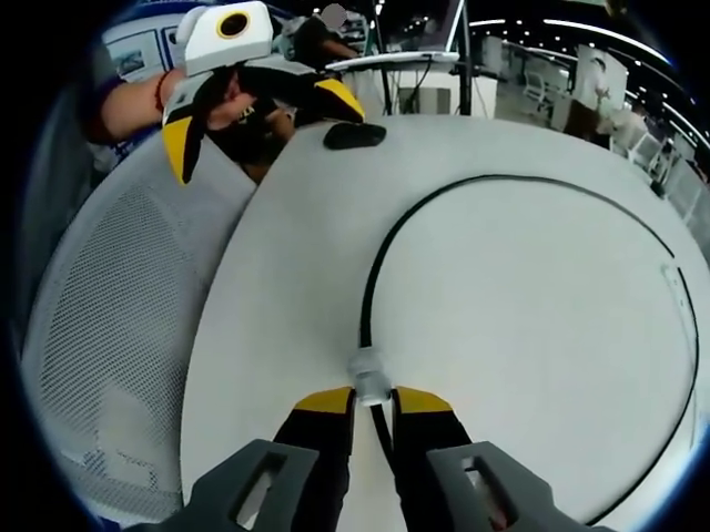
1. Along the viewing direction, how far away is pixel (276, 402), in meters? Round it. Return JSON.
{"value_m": 0.13}
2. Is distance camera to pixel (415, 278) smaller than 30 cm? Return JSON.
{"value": true}
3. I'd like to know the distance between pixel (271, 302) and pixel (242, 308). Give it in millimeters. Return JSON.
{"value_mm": 28}
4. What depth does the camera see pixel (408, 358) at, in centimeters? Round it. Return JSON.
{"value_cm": 14}
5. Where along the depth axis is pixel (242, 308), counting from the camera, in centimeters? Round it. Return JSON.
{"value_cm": 17}
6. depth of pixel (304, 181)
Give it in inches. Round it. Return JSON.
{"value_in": 11}
